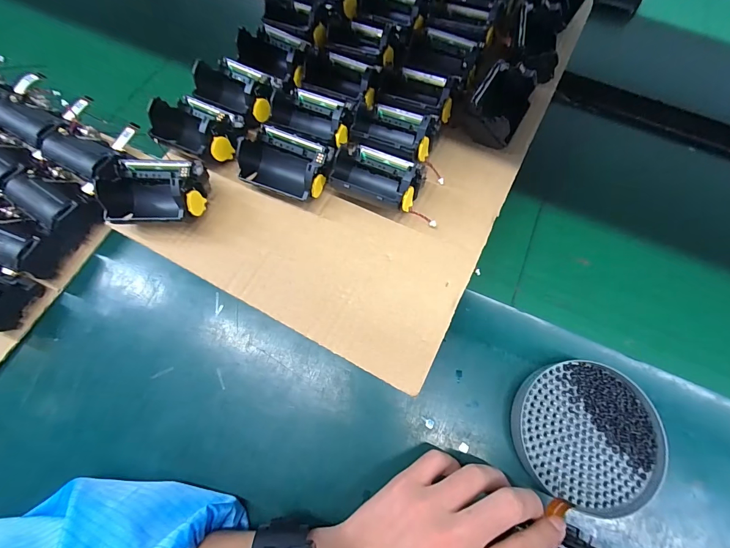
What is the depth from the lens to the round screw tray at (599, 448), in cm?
28.3
